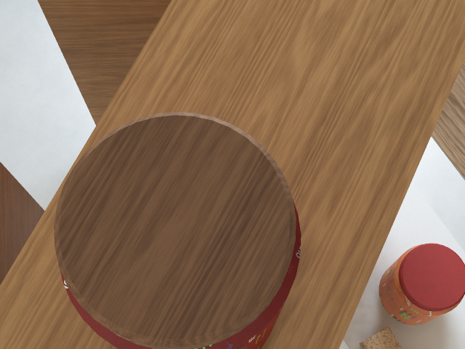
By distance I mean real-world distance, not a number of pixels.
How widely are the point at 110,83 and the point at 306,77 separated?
50.5 centimetres

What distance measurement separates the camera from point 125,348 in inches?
8.44

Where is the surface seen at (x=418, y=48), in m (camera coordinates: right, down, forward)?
(0.101, -0.068, 0.383)

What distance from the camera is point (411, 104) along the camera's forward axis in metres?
0.373

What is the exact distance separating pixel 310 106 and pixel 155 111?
81mm

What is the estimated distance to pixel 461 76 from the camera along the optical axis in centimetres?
205.8

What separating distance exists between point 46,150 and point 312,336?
755mm

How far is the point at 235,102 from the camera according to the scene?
373mm

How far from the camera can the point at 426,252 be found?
0.843 m

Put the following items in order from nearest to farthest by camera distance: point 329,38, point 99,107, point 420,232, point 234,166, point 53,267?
1. point 234,166
2. point 53,267
3. point 329,38
4. point 99,107
5. point 420,232

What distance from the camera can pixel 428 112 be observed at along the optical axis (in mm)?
371

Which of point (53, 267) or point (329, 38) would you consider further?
point (329, 38)

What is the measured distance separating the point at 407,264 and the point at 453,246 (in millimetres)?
163

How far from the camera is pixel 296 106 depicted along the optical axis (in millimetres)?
372

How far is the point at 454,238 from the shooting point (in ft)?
3.191

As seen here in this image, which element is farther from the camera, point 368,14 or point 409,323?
point 409,323

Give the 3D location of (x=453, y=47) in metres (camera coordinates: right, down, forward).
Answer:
(0.119, -0.069, 0.384)
